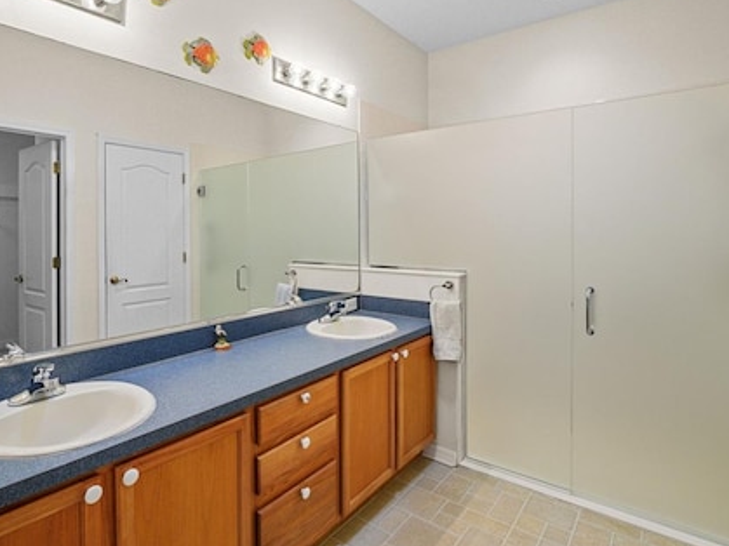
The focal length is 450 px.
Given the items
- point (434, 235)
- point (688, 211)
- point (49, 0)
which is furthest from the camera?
point (434, 235)

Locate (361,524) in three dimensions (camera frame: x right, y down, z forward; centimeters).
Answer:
(-3, 111, 211)

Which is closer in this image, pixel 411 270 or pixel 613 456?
pixel 613 456

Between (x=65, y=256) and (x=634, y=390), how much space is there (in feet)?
7.98

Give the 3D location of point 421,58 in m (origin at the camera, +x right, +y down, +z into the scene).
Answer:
(0.42, -1.64, 3.32)

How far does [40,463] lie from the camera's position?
96 centimetres

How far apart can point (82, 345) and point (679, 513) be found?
2.54m

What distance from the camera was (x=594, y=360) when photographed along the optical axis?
7.52 ft

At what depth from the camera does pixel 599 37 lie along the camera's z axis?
2751 mm

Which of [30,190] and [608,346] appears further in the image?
[608,346]

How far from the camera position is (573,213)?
2.27 metres

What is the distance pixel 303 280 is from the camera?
252 centimetres

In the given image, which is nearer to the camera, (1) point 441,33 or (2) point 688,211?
(2) point 688,211

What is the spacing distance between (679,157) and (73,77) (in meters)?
2.42

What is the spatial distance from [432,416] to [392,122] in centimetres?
190

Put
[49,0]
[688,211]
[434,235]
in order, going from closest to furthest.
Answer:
[49,0] < [688,211] < [434,235]

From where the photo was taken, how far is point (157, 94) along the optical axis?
1.64 meters

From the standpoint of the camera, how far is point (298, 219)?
2484 mm

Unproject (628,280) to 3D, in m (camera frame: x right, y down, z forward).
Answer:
(1.20, 0.02, 2.18)

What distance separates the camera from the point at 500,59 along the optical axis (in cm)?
308

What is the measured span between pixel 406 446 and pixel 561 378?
33.4 inches

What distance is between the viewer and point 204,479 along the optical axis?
4.32 ft

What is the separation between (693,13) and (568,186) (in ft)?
4.26
